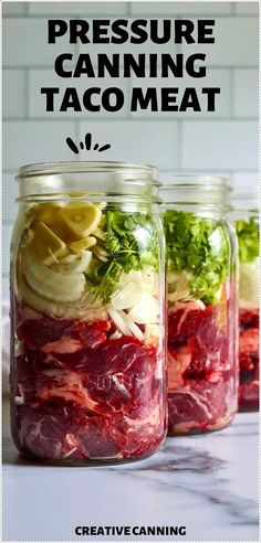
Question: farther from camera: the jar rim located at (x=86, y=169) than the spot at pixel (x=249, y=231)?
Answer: no

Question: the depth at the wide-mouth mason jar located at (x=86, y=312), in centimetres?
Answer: 73.2 centimetres from the camera.

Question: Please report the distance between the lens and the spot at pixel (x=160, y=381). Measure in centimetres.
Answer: Its depth is about 77.5 centimetres.

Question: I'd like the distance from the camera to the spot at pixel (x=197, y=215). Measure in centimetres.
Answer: The camera is 83.0 centimetres from the spot at pixel (x=197, y=215).

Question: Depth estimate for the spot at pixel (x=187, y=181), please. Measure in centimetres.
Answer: 84.0 centimetres.

